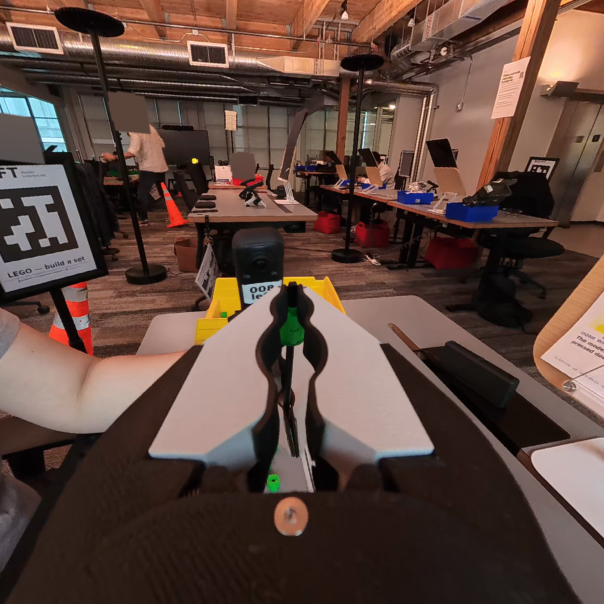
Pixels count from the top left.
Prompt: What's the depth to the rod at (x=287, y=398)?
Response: about 0.7 ft

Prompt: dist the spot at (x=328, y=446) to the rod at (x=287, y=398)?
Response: about 0.5 ft

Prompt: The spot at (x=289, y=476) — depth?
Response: about 1.2 ft

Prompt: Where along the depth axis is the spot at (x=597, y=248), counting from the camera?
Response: about 14.3 ft

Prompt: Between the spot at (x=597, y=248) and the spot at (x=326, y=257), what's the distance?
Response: about 13.2 ft

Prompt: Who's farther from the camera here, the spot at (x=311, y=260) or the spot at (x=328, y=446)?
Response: the spot at (x=311, y=260)

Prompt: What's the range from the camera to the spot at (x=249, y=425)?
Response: about 0.2 ft

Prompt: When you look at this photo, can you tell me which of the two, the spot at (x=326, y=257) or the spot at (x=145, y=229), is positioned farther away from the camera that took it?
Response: the spot at (x=145, y=229)

